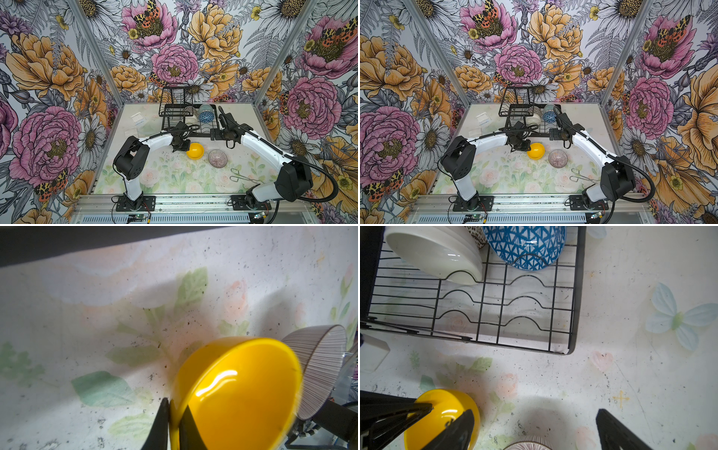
Taking depth into account, the spot at (182, 409) and the spot at (168, 258) are 108 mm apart.
Relative to the camera, the spot at (168, 258) sits at a depth of 109 mm.
Comparing how far the spot at (265, 439) and the spot at (98, 244) are from the camera, the nearer is the spot at (98, 244).
